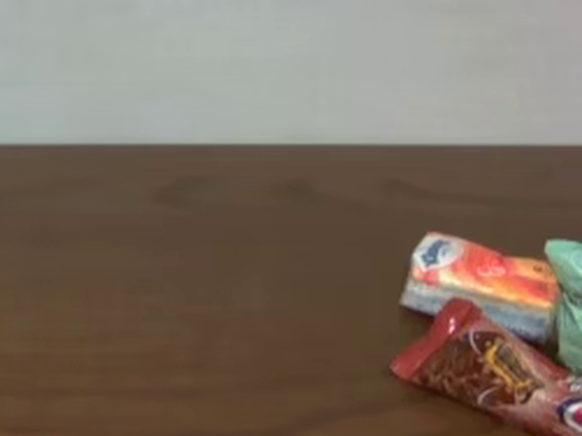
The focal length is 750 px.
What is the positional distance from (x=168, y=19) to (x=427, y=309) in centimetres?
29.8

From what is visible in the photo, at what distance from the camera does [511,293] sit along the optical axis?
0.412 metres

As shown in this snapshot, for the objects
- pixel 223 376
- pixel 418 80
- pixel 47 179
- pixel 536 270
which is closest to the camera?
pixel 223 376

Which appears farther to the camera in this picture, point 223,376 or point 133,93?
point 133,93

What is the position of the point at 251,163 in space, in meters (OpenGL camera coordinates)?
(-0.033, 0.042, -0.598)

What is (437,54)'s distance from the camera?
62.2 cm

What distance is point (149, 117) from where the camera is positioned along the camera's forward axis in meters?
0.606

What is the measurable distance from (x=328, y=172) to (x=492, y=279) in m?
0.202

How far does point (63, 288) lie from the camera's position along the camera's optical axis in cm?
42.3

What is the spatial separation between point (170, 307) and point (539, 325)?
189 millimetres

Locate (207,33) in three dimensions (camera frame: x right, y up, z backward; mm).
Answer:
(-65, 141, -582)

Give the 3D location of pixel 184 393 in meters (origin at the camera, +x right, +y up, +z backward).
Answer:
(-0.051, -0.084, -0.356)

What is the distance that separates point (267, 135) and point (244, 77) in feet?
0.176

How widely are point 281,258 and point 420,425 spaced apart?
0.153 metres

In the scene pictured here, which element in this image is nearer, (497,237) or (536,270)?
(536,270)

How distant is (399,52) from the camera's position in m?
0.616

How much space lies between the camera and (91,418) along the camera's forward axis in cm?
33.2

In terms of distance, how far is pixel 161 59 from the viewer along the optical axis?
0.584 meters

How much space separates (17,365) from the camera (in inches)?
14.10

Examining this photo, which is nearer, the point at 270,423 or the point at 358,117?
the point at 270,423

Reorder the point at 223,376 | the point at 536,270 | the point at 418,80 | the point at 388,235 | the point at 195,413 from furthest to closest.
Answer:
the point at 418,80 → the point at 388,235 → the point at 536,270 → the point at 223,376 → the point at 195,413

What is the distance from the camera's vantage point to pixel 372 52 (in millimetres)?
612

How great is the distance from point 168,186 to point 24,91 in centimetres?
14.6
